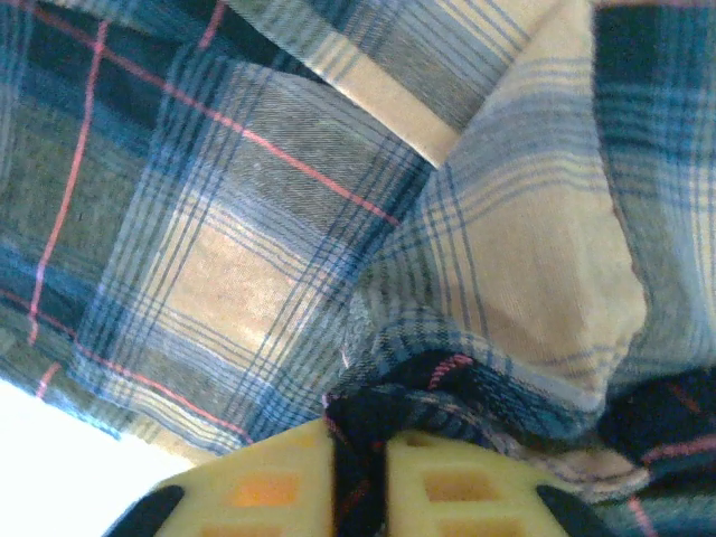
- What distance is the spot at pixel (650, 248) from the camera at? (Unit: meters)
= 0.114
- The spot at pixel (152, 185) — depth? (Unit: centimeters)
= 13.8
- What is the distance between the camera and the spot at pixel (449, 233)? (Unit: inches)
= 4.5
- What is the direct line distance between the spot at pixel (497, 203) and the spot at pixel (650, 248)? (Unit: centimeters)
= 4.3
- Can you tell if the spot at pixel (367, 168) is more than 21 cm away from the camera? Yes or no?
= No
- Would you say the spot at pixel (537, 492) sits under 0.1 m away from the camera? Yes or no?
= Yes
